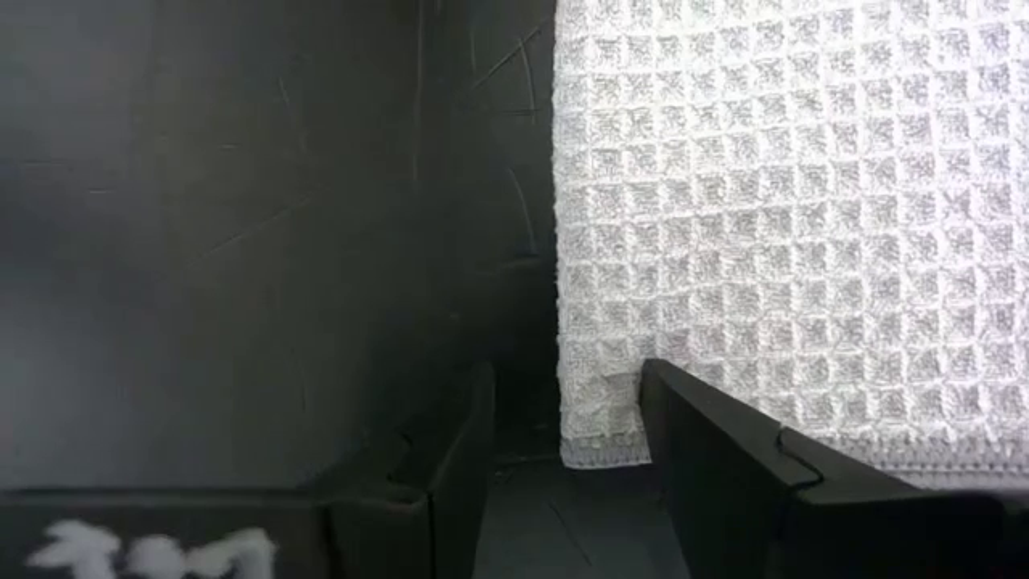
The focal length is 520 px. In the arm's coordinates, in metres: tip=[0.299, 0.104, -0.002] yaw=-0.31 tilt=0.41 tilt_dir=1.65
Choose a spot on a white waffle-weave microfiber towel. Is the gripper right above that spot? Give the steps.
White waffle-weave microfiber towel: pixel (791, 134)
Spot straight below the gripper: (567, 379)
Gap right in the image ~ 0.046 m
Gap up in the image ~ 0.050 m
Image right, in the arm's axes = (cos(yaw), sin(yaw)) = (cos(-0.31), sin(-0.31)) = (0.952, -0.305)
Image up, in the arm's axes = (-sin(yaw), cos(yaw)) = (0.305, 0.952)
Move = gap right * image right + gap up * image up = 0.046 * (0.952, -0.305) + 0.050 * (0.305, 0.952) = (0.059, 0.034) m
Target = tip + move = (0.299, 0.104) + (0.059, 0.034) = (0.358, 0.138) m
Distance to move = sqrt(0.059**2 + 0.034**2) = 0.068 m
Lined up (within 0.02 m)? 0.068 >= 0.02, so no
